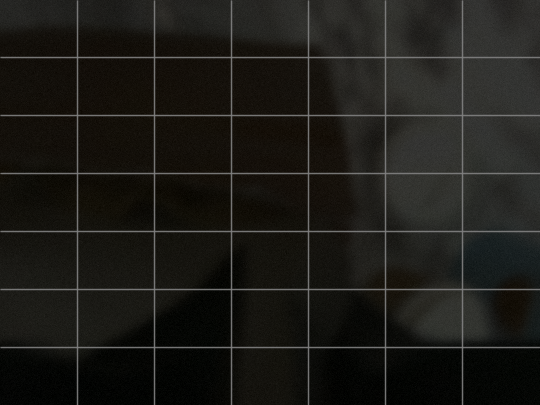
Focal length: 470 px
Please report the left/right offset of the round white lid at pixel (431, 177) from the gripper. 12 centimeters to the right
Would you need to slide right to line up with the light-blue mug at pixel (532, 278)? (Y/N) Y
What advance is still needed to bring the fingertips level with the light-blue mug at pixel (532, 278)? approximately 12 centimeters
